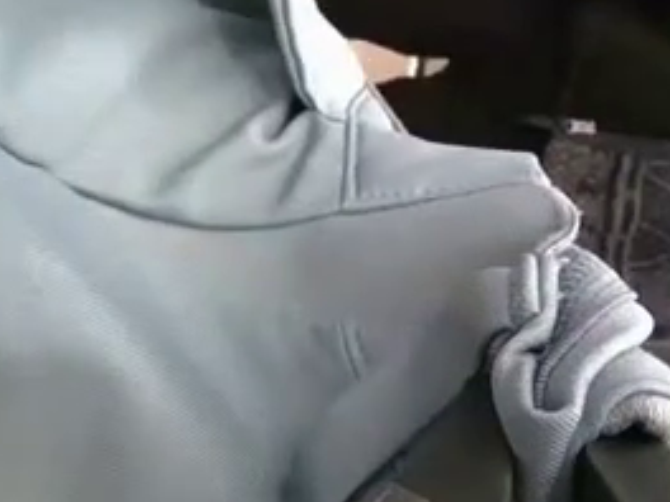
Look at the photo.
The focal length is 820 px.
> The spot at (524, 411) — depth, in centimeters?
8.6 cm
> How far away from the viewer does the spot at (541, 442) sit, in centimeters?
8.2 cm
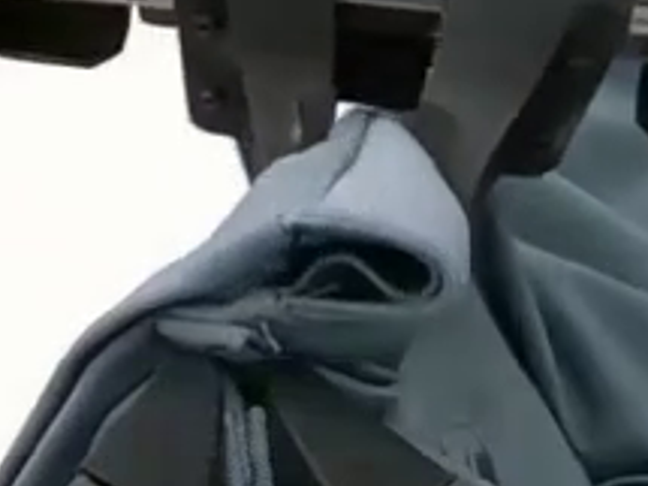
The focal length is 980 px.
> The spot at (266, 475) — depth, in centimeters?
9.0 cm
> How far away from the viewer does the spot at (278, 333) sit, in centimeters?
10.3 cm
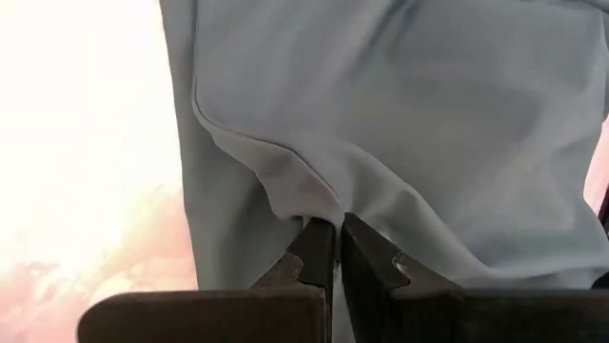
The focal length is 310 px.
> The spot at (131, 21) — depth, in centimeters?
14.1 cm
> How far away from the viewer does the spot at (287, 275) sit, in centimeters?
6.3 cm
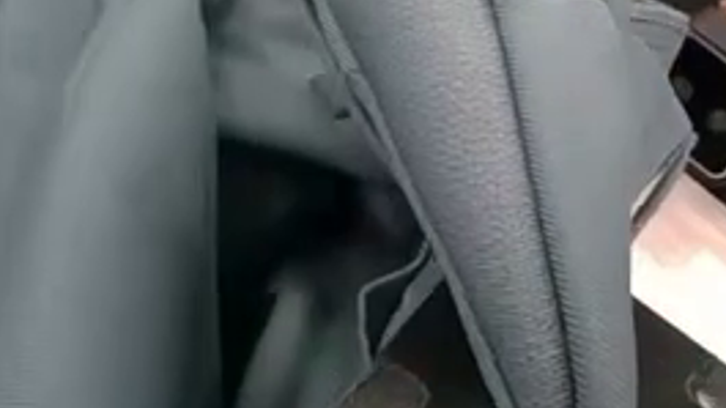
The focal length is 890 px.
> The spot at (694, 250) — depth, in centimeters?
30.5 cm
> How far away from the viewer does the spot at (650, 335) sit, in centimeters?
7.8 cm
